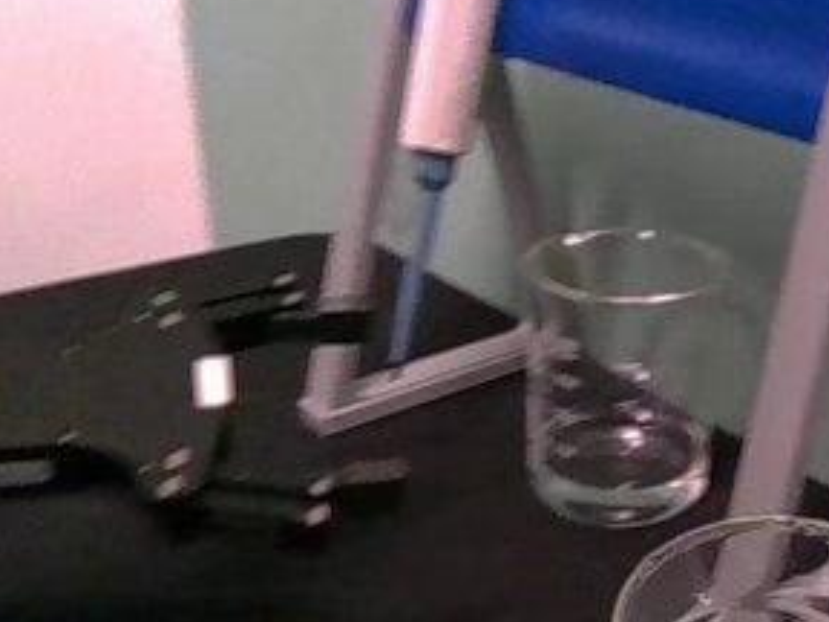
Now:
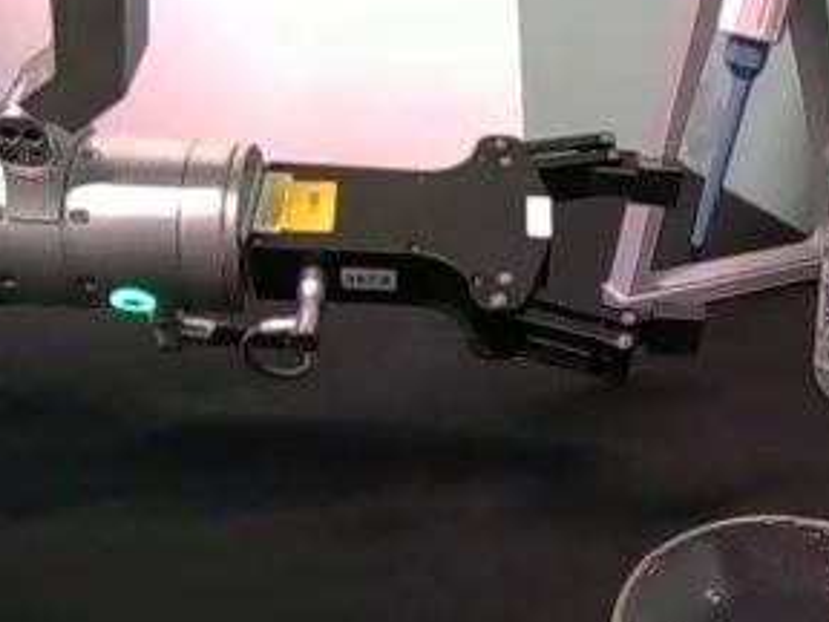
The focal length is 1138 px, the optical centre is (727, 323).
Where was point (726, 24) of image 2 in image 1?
[410, 135]
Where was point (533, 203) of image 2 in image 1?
[205, 366]
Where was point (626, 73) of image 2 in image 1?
[316, 146]
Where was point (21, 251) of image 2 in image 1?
out of view
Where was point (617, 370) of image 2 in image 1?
[314, 541]
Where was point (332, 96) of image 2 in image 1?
out of view
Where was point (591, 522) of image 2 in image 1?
out of view
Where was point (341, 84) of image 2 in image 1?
out of view
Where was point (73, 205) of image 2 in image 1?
out of view
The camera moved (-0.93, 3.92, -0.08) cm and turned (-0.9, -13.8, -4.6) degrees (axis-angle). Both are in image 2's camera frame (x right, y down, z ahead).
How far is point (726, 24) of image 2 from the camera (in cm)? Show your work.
In image 1: (410, 135)
Lens distortion: small
Corrected for the turn = (410, 135) rotated by (0.9, 13.8, 4.6) degrees = (707, 110)
Parallax in y = 110 - 24 = 86 px
Pixels from centre = 110 - 323 = -213 px
Depth = (focal length · move down - pixels from centre · move ahead) / parallax = (1138 · 3.92 - (-213) · (-0.08)) / 86 = (4460.96 - 17.04) / 86 = 4443.92 / 86 = 51.7 cm
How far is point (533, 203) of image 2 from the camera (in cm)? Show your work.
In image 1: (205, 366)
Lens distortion: small
Corrected for the turn = (205, 366) rotated by (0.9, 13.8, 4.6) degrees = (508, 317)
Parallax in y = 317 - 203 = 114 px
Pixels from centre = 317 - 323 = -6 px
Depth = (focal length · move down - pixels from centre · move ahead) / parallax = (1138 · 3.92 - (-6) · (-0.08)) / 114 = (4460.96 - 0.48) / 114 = 4460.48 / 114 = 39.1 cm
